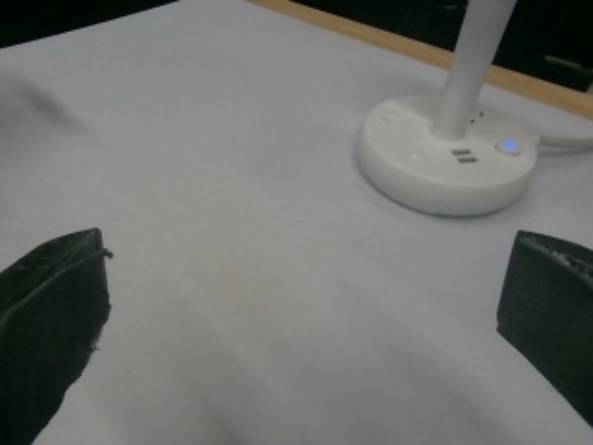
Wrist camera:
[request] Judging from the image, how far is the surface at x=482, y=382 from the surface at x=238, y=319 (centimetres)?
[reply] ~12.0 centimetres
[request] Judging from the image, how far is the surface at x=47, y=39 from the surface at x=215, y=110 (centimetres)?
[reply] ~27.9 centimetres
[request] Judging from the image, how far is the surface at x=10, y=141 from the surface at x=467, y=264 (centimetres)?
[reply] ~35.3 centimetres
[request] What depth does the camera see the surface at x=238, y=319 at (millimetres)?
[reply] ~208 millimetres
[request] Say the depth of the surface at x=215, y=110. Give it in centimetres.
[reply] ~35.9 centimetres
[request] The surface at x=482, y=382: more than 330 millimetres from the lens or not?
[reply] No
